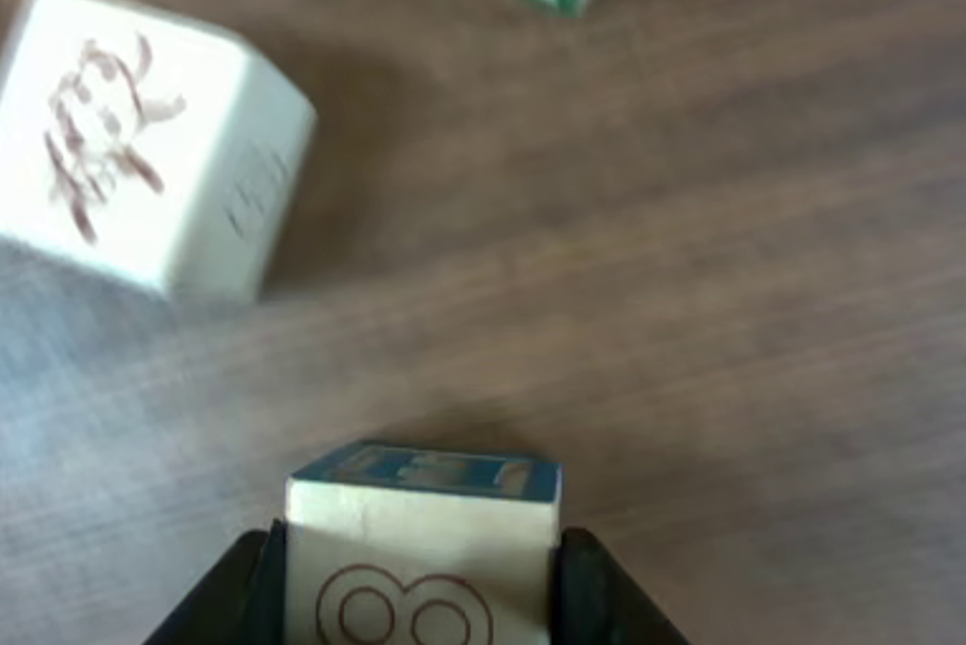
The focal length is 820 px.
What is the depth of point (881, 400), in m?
0.11
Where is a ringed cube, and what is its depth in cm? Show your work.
Position in the image: (147, 127)
Edges: (97, 270), (184, 19)
Size in pixels = √((184 − 97)² + (270 − 19)²) = 266 px
Actual size ≈ 3.1 cm
Depth = focal length × actual size / size in pixels = 820 × 3.1 / 266 = 9.6 cm
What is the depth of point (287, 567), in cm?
8.8
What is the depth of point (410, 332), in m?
0.12
